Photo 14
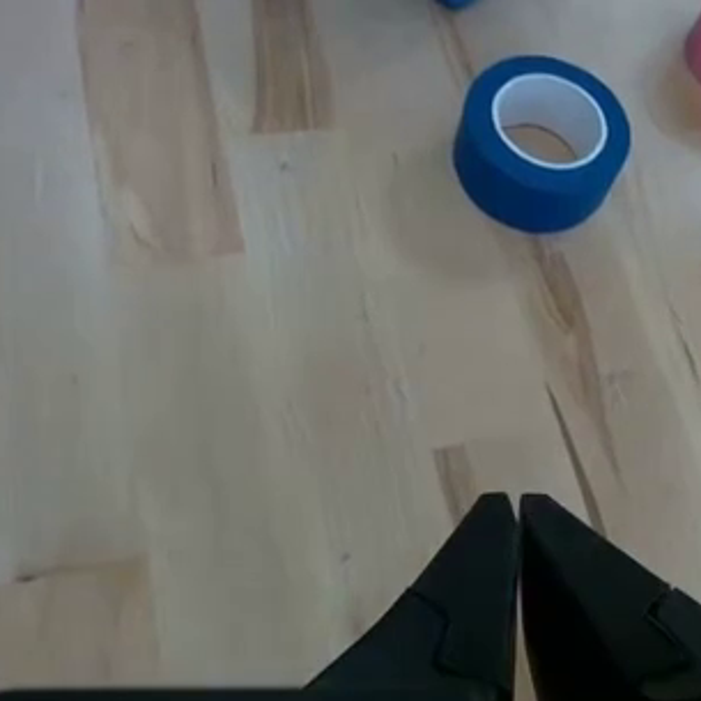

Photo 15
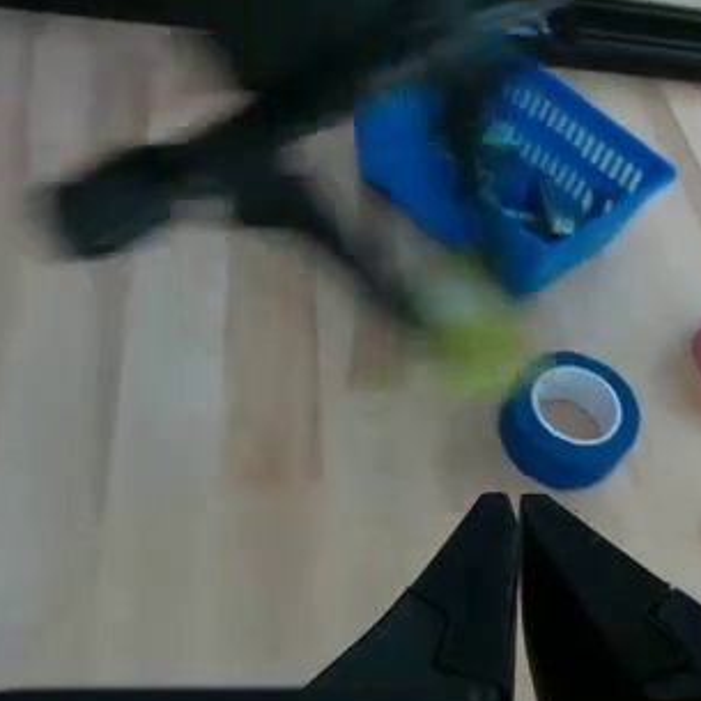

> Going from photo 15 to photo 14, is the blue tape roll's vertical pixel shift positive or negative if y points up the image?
Positive
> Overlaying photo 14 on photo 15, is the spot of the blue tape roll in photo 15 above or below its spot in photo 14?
Below
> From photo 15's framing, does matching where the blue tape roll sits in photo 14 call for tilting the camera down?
Yes
